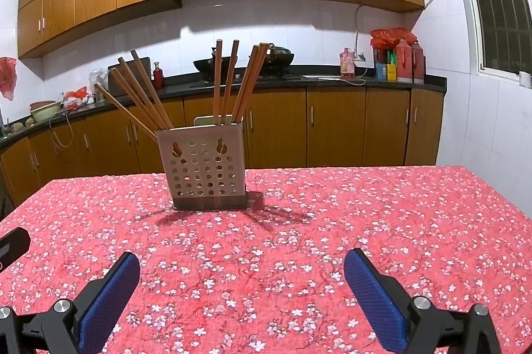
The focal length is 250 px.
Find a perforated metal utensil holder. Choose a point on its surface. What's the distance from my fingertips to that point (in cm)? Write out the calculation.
Where the fingertips would meet: pixel (244, 249), depth ~ 12.9 cm
Perforated metal utensil holder: pixel (203, 159), depth ~ 37.2 cm
Forward = object depth - fingertip depth = 37.2 - 12.9 = 24.3 cm
Right of the fingertips ~ -5.9 cm
Down from the fingertips ~ -7.1 cm
Distance = sqrt(forward**2 + right**2 + down**2) = sqrt(24.3**2 + (-5.9)**2 + (-7.1)**2) = 26.0 cm
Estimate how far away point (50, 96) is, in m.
1.88
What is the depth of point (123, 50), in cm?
175.6
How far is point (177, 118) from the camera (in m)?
1.47
